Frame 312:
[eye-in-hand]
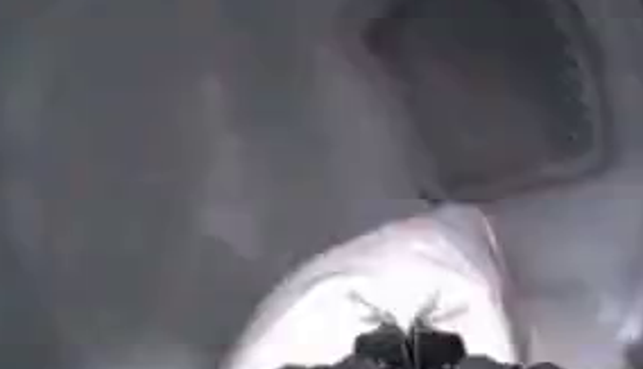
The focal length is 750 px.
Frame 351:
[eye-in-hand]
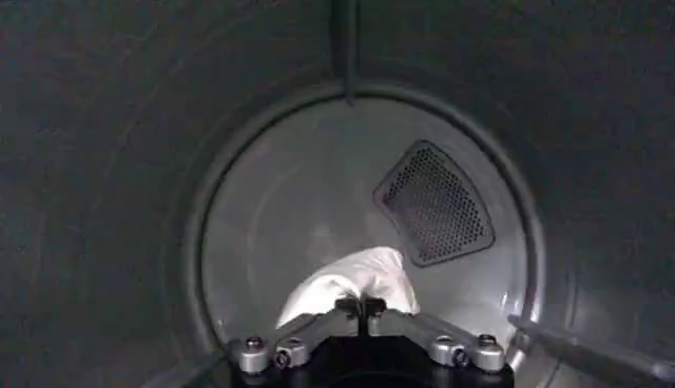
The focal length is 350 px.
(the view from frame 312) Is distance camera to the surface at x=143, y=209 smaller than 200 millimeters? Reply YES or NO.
NO
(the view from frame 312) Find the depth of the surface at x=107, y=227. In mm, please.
596
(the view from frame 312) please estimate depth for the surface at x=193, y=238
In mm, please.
601
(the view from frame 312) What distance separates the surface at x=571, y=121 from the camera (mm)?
590
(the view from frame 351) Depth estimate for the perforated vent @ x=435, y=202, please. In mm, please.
681
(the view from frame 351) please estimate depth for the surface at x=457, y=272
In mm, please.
654
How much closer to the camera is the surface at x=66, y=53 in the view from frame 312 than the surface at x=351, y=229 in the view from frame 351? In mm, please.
114
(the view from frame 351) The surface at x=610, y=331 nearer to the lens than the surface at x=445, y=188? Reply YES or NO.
YES
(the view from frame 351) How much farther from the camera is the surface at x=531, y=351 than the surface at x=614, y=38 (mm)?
168
